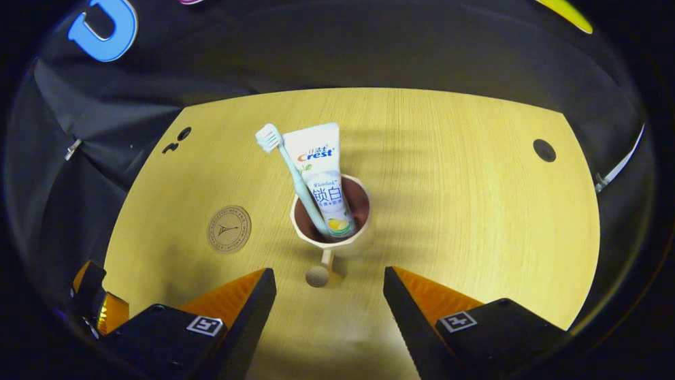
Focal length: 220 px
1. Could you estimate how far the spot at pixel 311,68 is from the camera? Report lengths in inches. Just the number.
14.0
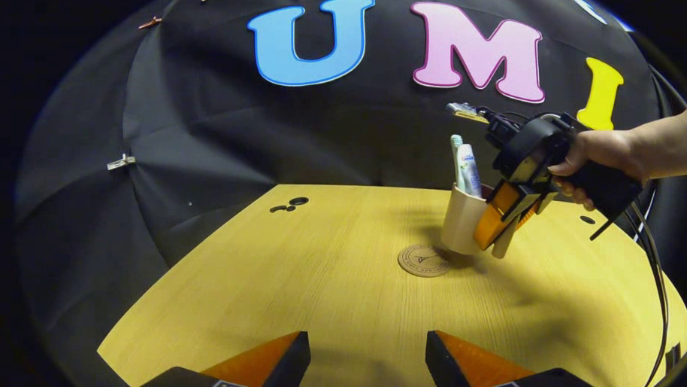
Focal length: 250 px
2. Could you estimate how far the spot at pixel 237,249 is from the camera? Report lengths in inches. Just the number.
16.6
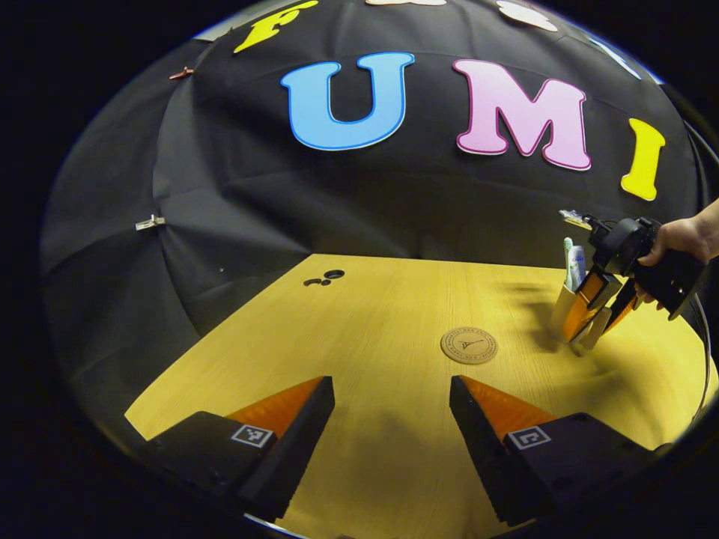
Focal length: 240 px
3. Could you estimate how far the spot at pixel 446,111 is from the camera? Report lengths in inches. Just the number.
15.2
